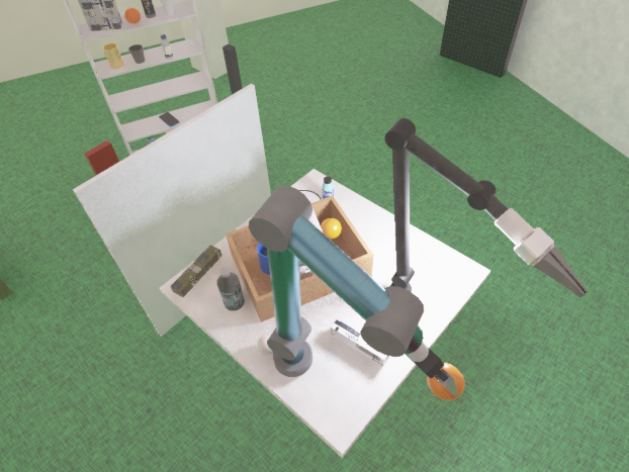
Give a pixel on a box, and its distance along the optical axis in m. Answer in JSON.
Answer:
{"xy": [356, 342], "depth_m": 1.394}

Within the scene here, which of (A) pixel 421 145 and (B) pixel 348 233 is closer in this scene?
(A) pixel 421 145

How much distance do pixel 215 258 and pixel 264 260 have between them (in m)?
0.242

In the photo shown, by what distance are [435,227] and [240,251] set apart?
4.539 ft

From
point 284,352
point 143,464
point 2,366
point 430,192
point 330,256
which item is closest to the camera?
point 330,256

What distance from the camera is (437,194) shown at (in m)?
2.842

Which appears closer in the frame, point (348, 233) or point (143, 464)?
point (348, 233)

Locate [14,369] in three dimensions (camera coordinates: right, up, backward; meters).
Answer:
(-1.400, -0.623, -2.209)

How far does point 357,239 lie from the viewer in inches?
61.50

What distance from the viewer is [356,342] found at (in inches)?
54.89

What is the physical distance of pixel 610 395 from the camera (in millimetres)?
2025

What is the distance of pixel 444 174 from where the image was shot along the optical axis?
1.145 meters

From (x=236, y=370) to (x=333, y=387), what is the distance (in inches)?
36.42

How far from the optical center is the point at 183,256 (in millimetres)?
2118

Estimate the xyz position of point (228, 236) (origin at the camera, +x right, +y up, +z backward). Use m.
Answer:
(-0.289, 0.000, -1.584)

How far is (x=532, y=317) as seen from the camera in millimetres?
2280

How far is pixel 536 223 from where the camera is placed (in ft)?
8.737

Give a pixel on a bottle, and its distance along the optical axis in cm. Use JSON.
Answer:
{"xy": [230, 290], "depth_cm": 144.7}

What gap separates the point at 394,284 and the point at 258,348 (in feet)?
1.519
